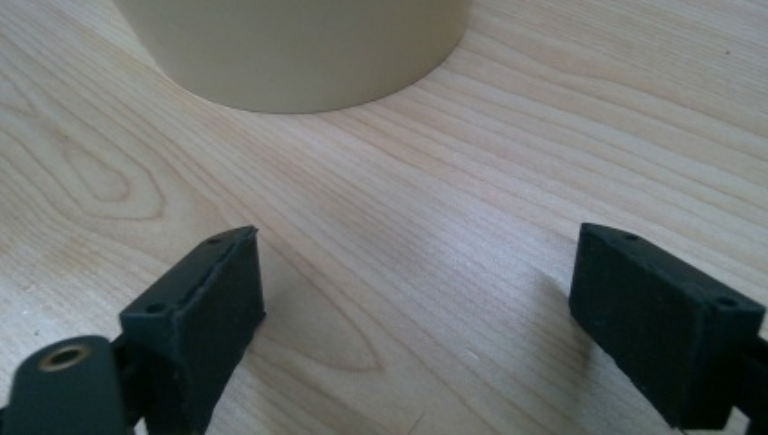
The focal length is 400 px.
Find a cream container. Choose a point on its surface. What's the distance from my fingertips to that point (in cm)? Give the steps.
Where the fingertips would meet: pixel (414, 240), depth: about 11.2 cm
Cream container: pixel (299, 46), depth: about 11.0 cm
Ahead = object depth - fingertip depth = 11.0 - 11.2 = -0.2 cm
Right of the fingertips: about -3.2 cm
Down from the fingertips: about -5.5 cm
Total distance = sqrt(ahead^2 + right^2 + down^2) = sqrt((-0.2)^2 + (-3.2)^2 + (-5.5)^2) = 6.4 cm
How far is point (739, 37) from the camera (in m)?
0.151
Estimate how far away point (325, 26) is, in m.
0.107
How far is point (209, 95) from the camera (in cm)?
13.3
